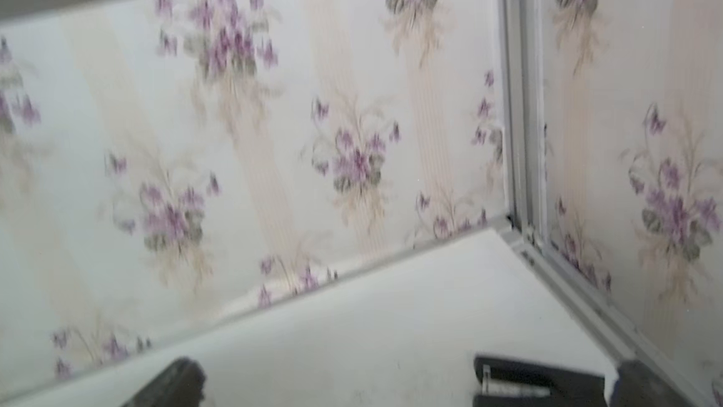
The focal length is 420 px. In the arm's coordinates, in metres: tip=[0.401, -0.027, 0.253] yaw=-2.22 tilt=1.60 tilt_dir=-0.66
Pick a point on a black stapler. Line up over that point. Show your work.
Black stapler: pixel (541, 397)
Where the gripper would land: below the picture
Error right in the picture: about 0.074 m
Error up in the picture: about 0.158 m
Picture right, in the arm's axes = (cos(yaw), sin(yaw)) = (cos(-2.22), sin(-2.22)) = (-0.605, -0.797)
Picture up, in the arm's axes = (-sin(yaw), cos(yaw)) = (0.797, -0.605)
Move = error right * picture right + error up * picture up = 0.074 * (-0.605, -0.797) + 0.158 * (0.797, -0.605) = (0.081, -0.155) m
Goal = tip + move = (0.401, -0.027) + (0.081, -0.155) = (0.482, -0.182) m
Distance to move = sqrt(0.081^2 + (-0.155)^2) = 0.175 m
Lined up already (within 0.02 m)? 0.175 >= 0.02, so no
